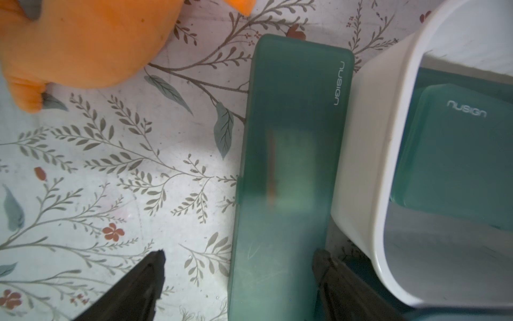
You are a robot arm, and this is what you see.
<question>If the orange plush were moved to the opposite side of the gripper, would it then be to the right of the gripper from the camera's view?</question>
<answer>yes</answer>
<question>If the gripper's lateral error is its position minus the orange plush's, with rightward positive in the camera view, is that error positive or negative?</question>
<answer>positive</answer>
